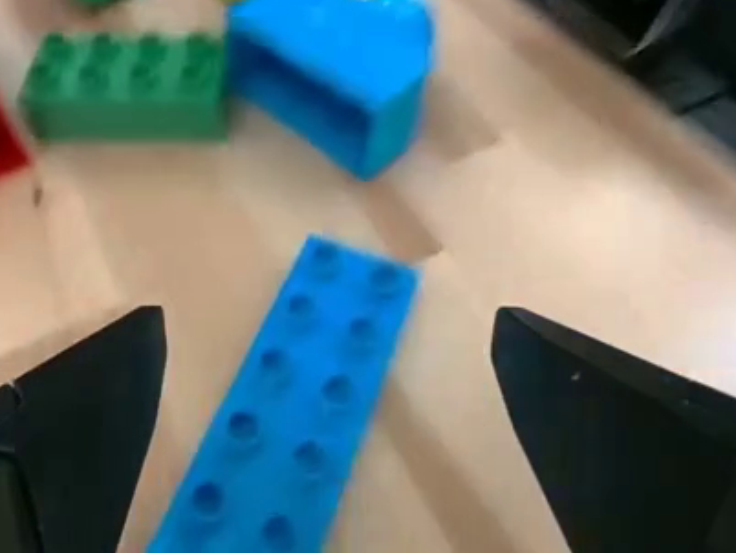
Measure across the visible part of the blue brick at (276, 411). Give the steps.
Real span ~ 3.1 cm
Endpoints: (231, 388), (355, 451)
Apparent span = sqrt((355 - 231)**2 + (451 - 388)**2) = 139 px
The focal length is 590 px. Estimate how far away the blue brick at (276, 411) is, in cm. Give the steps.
Depth = focal length * real span / apparent span = 590 * 3.1 / 139 = 13.2 cm
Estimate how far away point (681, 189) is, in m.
0.18
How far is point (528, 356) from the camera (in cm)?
9.3
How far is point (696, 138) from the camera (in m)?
0.19
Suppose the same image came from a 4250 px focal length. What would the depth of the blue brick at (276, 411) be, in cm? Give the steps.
Depth = focal length * real span / apparent span = 4250 * 3.1 / 139 = 94.8 cm
